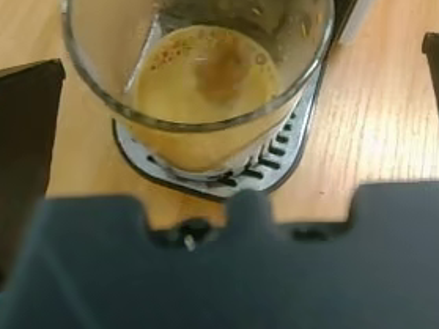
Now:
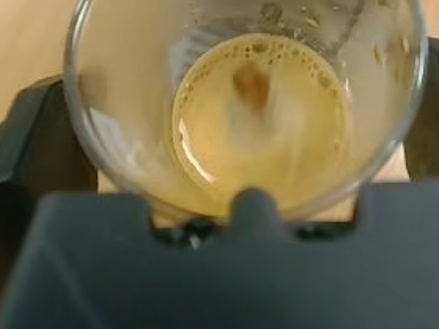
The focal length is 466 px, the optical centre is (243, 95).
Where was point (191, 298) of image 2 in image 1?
on the gripper
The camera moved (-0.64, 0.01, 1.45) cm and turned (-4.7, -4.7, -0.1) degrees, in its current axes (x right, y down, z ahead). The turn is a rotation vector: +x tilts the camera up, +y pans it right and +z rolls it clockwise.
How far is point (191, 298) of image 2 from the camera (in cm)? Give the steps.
In image 1: it moves with the camera, so can't triangulate
Depth ≈ 4.8 cm
